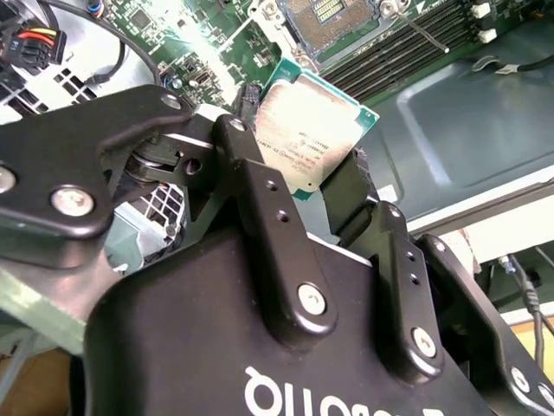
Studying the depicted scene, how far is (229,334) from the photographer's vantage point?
2.42 inches

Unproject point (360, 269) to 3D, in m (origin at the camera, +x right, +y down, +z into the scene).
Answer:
(0.024, 0.018, 0.097)

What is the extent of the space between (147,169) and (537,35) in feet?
0.930

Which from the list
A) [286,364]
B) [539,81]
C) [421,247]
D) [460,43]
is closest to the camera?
[286,364]

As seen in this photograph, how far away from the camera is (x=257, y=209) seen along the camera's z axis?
81 mm

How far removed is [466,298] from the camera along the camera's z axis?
106mm

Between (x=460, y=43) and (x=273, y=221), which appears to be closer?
(x=273, y=221)

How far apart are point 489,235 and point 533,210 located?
0.058 metres

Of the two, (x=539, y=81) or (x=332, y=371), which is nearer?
(x=332, y=371)

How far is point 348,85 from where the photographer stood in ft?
0.941

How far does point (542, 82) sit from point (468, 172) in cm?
8.1

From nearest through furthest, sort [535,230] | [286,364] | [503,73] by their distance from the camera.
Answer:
[286,364]
[503,73]
[535,230]

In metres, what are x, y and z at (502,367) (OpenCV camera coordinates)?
(0.058, 0.041, 0.086)

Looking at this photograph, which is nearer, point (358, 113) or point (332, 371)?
point (332, 371)

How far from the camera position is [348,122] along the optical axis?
143mm

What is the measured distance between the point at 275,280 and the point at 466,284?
0.076 m

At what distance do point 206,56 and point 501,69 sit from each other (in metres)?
0.220

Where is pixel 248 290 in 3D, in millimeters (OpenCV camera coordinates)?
(-5, 17, 71)

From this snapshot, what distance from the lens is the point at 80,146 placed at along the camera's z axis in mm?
72

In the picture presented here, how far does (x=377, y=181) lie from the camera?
0.793ft

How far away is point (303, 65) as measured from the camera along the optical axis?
27.3 centimetres

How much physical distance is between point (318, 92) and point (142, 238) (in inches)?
9.12

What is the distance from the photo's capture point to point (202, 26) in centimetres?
26.0
